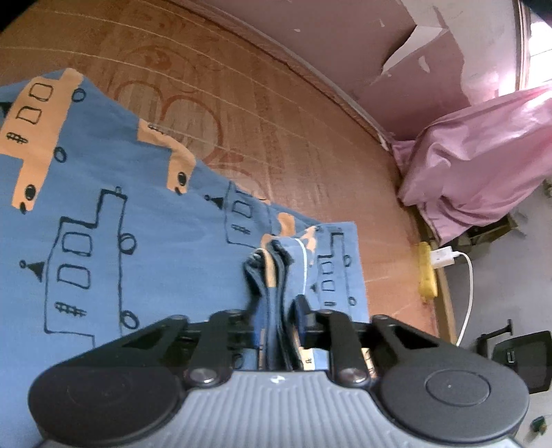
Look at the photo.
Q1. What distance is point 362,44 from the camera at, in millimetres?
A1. 386

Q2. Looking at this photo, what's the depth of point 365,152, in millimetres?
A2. 455

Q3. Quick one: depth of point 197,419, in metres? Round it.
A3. 0.04

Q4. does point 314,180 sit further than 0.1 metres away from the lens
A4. yep

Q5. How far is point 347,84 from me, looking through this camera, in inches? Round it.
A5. 19

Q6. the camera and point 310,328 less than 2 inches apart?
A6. nope

